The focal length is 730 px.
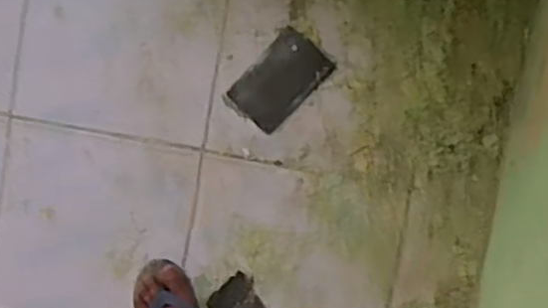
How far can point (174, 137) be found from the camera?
1045 millimetres

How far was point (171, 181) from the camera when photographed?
1.049 metres

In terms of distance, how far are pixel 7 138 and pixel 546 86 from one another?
2.404 ft

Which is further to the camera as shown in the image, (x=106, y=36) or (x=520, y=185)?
(x=106, y=36)

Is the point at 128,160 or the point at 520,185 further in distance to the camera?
the point at 128,160

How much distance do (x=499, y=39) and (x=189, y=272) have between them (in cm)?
53.8

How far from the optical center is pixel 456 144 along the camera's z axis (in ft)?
3.384

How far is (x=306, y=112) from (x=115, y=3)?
31.1cm

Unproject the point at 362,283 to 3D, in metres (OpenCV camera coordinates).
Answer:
(0.126, 0.186, 1.057)

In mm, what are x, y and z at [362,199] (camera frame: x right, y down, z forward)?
(125, 64, 1049)

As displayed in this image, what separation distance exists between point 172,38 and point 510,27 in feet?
1.506

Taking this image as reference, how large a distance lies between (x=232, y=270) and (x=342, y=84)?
30.9 centimetres

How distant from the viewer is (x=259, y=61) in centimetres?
102.8

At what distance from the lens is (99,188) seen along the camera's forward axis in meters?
1.053

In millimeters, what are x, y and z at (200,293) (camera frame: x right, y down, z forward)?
(-107, 204, 1057)

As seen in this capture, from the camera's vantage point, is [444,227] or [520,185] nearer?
[520,185]

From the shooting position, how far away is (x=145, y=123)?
1047 mm

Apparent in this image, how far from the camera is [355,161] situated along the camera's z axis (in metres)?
1.044

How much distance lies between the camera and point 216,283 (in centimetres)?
105.9

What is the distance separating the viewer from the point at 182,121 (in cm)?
104.2

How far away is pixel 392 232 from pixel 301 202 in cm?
13.4
